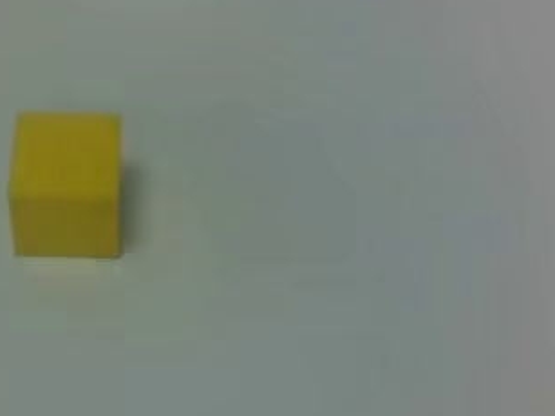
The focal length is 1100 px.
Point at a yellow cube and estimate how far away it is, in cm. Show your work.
Position in the image: (65, 152)
Edges: (65, 113), (65, 255)
Size in the image = 255 − 113 = 142 px
Actual size ≈ 5.3 cm
Depth = focal length × actual size ÷ size in the image = 1100 × 5.3 ÷ 142 = 41.1 cm
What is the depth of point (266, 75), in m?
0.475
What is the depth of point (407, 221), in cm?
42.8
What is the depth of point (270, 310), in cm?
40.1
